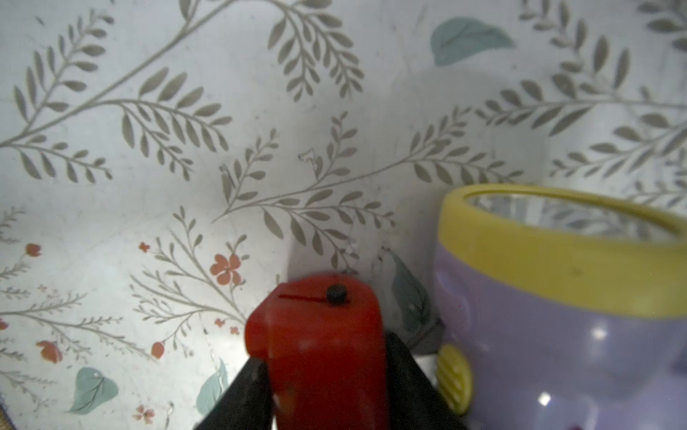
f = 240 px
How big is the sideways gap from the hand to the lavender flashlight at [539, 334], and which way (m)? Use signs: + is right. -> +0.037
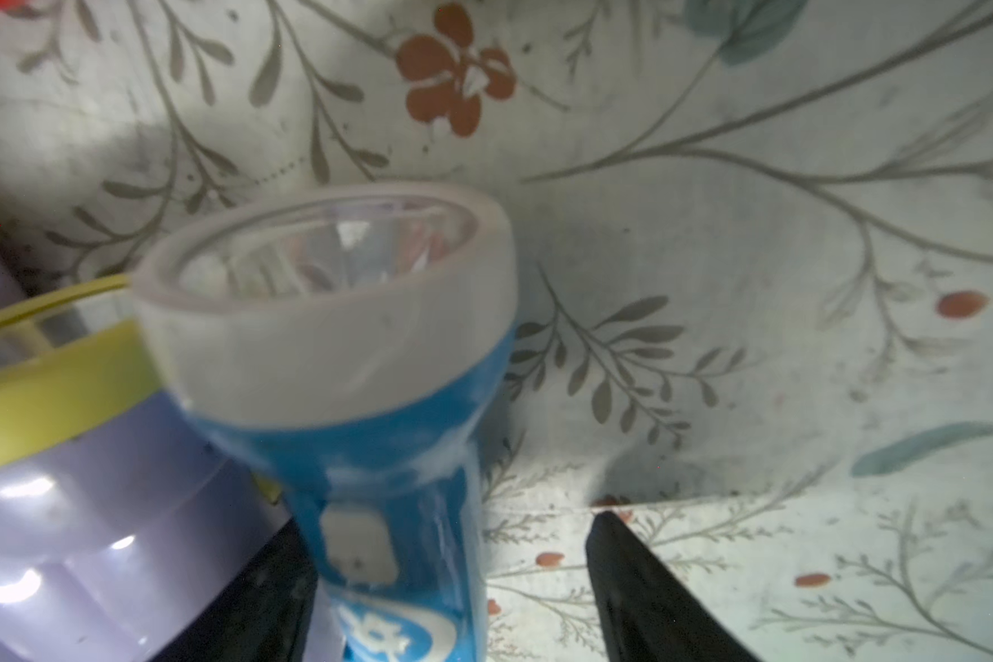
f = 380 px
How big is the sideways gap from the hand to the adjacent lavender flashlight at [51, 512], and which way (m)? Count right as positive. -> -0.062
